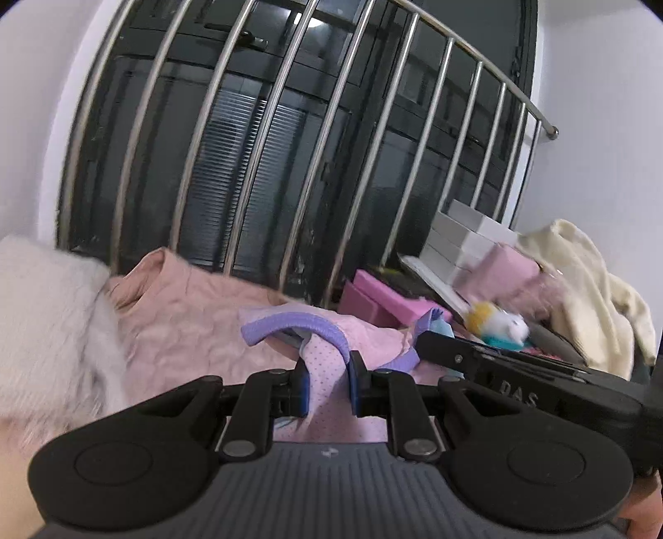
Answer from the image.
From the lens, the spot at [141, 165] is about 529 mm away.
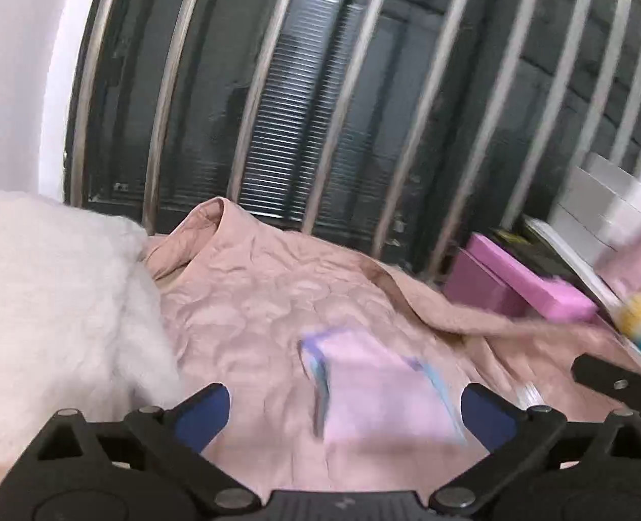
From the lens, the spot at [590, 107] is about 631 mm away.
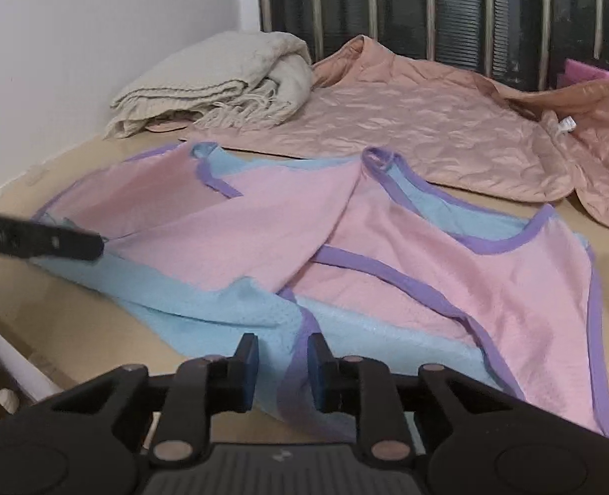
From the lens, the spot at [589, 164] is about 371 mm away.
